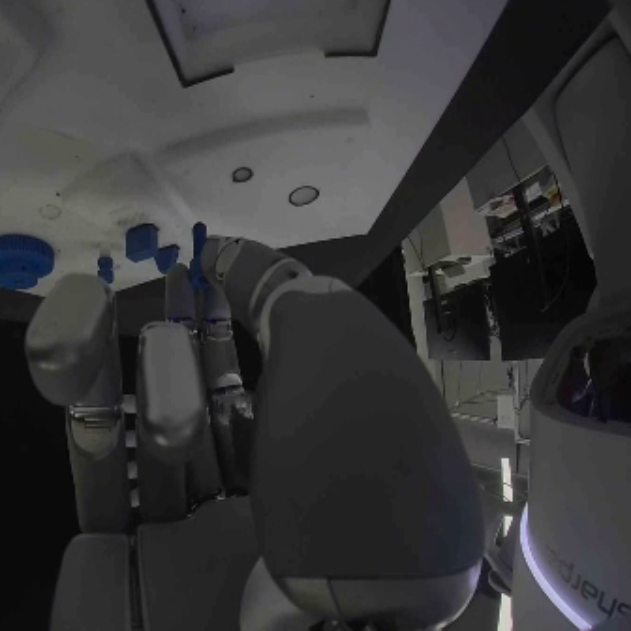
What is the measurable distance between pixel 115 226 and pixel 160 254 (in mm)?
49

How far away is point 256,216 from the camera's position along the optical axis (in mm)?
199

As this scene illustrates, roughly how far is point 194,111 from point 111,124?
0.040 m

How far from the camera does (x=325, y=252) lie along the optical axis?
347mm

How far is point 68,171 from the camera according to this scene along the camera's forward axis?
0.276 feet

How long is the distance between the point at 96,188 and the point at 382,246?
35.6 cm

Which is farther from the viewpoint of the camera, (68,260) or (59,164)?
(68,260)

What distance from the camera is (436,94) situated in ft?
0.389

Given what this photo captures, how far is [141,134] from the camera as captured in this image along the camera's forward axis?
9.3cm

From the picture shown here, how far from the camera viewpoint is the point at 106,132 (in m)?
0.081

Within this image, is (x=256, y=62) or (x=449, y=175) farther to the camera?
(x=449, y=175)

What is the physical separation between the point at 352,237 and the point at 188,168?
225mm

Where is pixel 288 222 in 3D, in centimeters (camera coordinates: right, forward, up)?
(-2.3, 22.6, 6.8)

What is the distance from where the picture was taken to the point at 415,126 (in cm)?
14.2

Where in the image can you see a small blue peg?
(196, 241)

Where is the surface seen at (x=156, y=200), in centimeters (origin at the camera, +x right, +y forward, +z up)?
(-10.1, 13.9, 6.4)

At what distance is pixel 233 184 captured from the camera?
151mm

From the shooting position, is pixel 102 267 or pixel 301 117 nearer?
pixel 301 117
